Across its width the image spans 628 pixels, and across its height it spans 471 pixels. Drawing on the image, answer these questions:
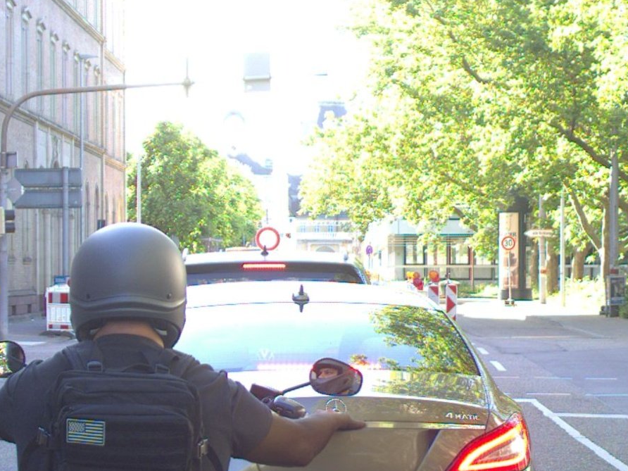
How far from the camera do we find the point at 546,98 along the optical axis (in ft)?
246

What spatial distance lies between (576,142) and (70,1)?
1621 cm

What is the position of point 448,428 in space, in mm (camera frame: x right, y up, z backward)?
(517, -734, -9230)

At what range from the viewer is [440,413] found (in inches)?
361

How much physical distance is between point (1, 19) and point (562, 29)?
17.0 meters

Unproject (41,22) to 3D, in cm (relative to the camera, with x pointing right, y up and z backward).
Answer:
(-765, 593, -6790)

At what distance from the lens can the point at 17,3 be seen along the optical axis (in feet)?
209

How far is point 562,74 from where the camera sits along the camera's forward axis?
231ft

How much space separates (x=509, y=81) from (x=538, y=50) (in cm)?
696

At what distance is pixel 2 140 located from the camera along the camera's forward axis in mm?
60915

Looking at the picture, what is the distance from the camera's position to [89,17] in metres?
79.6

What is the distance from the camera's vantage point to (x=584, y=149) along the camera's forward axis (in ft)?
245

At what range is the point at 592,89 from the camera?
6991cm

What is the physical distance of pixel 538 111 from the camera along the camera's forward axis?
240ft

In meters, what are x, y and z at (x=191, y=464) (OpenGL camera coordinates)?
(-0.25, -0.46, -4.86)
